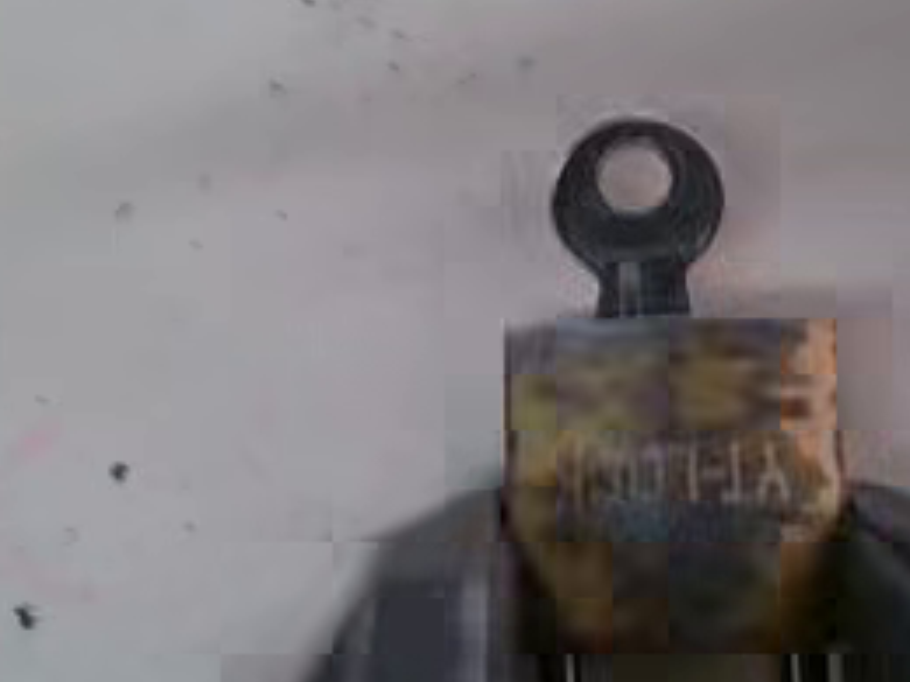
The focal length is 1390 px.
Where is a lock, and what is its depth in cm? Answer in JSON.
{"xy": [677, 449], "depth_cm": 9.4}
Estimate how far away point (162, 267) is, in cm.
11.3
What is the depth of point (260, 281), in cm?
11.2
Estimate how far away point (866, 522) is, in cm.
8.9
